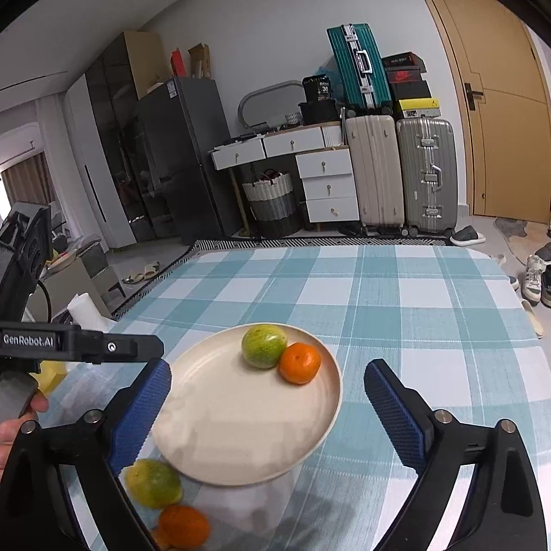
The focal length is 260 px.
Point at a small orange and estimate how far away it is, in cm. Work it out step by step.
Position in the image: (299, 362)
Endpoints: (294, 383), (305, 343)
Span in pixels = √((305 − 294)² + (383 − 343)²) = 41 px
True span ≈ 4.1 cm
Depth = focal length × true span / span in pixels = 260 × 4.1 / 41 = 26.0 cm
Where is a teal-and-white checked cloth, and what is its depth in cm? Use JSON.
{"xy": [442, 314], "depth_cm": 28.1}
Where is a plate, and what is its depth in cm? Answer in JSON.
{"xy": [233, 423], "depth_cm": 23.2}
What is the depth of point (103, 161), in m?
2.164
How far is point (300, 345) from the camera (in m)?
0.255
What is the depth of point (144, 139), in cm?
184.3
